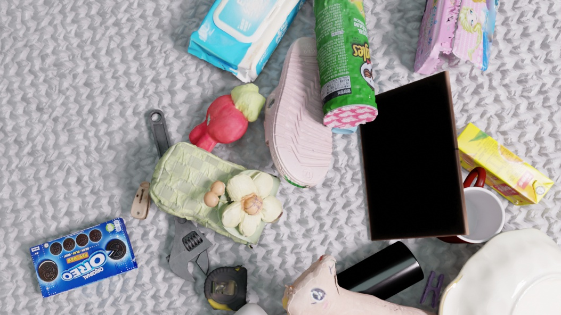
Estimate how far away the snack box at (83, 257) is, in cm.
74.6
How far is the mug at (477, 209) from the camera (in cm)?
66.6
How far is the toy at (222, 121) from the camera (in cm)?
72.4
